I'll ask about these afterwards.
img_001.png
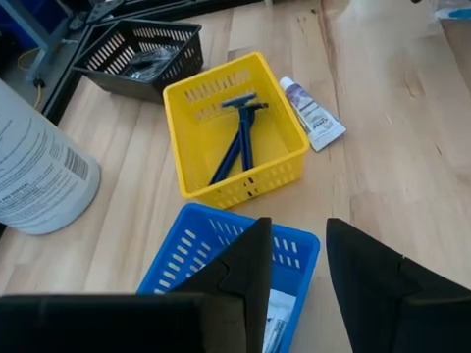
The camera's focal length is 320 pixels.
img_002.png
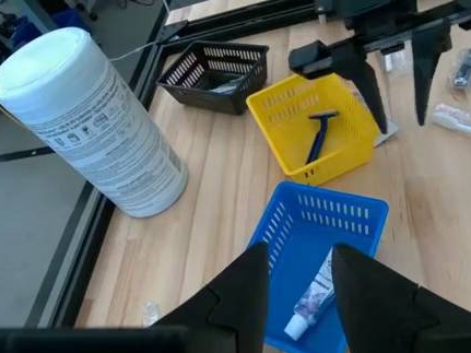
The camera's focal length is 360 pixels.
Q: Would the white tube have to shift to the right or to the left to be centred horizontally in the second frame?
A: right
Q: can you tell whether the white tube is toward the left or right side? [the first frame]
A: right
